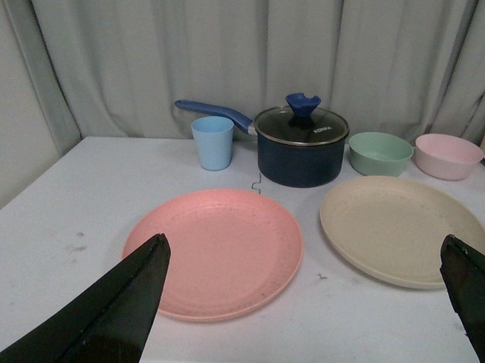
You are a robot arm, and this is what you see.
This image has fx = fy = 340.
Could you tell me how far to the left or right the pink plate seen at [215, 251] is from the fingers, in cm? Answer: Left: 7.8 cm
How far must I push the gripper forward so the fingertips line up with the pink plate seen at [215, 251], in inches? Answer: 9.9 in
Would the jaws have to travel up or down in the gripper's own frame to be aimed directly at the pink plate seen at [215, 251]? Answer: Down
